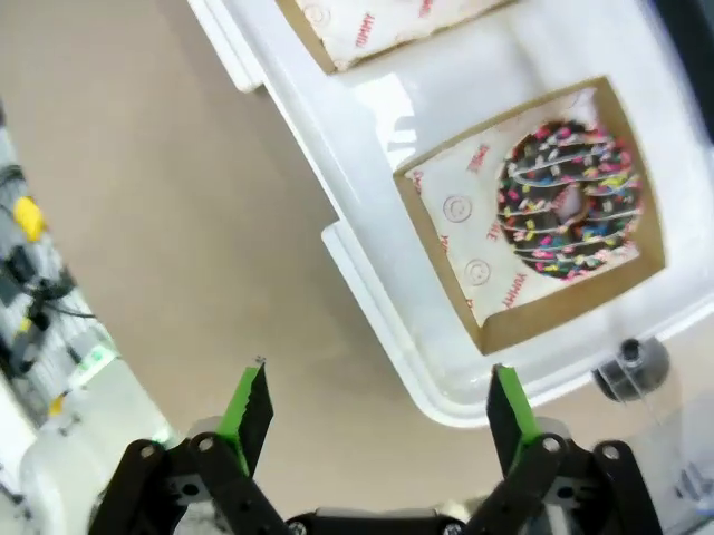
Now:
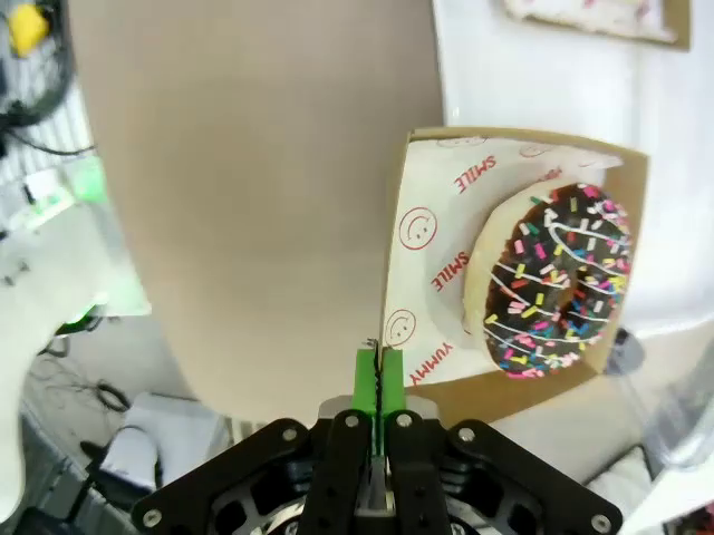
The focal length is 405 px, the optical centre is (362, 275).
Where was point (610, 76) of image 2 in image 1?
[486, 69]
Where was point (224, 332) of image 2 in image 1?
hidden
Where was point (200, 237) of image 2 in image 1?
[189, 369]
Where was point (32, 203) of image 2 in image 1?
[79, 362]
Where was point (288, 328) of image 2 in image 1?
[293, 434]
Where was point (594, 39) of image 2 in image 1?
[446, 42]
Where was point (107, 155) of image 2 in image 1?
[100, 316]
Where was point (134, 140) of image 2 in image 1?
[113, 300]
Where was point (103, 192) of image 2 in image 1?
hidden
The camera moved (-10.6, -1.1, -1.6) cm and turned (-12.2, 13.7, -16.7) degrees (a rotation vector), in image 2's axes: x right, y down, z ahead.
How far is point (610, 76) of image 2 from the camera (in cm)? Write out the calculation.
In image 1: (486, 69)
Lens distortion: too large to triangulate
Depth ≈ 21.7 cm
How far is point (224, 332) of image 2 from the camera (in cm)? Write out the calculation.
In image 1: hidden, so can't triangulate
Depth ≈ 35.6 cm
